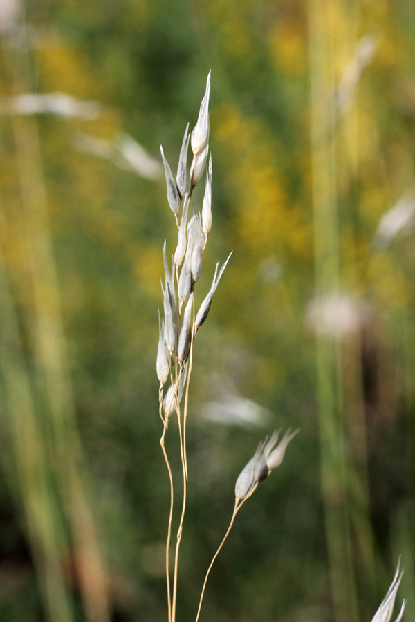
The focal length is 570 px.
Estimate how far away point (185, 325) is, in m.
0.068
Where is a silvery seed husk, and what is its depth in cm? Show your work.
Position in the image: (202, 123)
Edges: (196, 153), (209, 71)
Span in pixels = √((209 − 196)² + (153 − 71)²) = 83 px
Real span ≈ 1.0 cm
Depth = focal length × real span ÷ span in pixels = 570 × 1.0 ÷ 83 = 6.9 cm
